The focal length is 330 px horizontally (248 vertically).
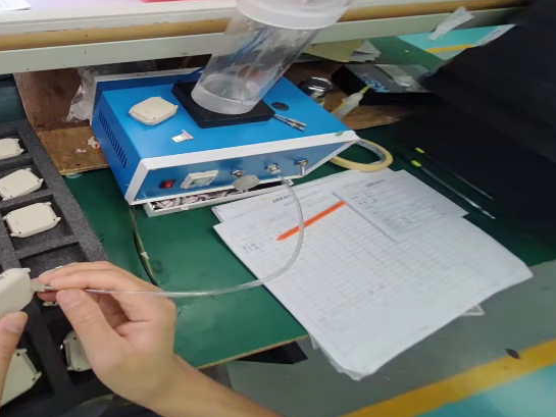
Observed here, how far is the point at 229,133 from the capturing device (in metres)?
0.37

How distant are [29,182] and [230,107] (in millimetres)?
244

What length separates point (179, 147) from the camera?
0.33 metres

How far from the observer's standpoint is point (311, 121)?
1.419ft

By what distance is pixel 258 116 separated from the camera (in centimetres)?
39.7

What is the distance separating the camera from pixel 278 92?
1.454 ft

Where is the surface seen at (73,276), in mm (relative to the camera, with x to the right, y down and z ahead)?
(-126, 69, 211)

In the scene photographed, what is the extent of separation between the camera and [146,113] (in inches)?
12.51

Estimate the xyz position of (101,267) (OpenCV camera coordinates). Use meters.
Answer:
(-0.114, 0.063, 0.231)

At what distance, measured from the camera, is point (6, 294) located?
18.5cm

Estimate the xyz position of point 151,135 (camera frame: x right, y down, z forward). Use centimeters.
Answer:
(-10.8, -9.3, 32.5)

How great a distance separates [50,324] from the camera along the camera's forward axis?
9.72 inches

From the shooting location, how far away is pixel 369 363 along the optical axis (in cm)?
44.9

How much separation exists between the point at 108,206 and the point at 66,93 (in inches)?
10.96

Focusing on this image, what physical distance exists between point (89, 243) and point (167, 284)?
12.6 centimetres
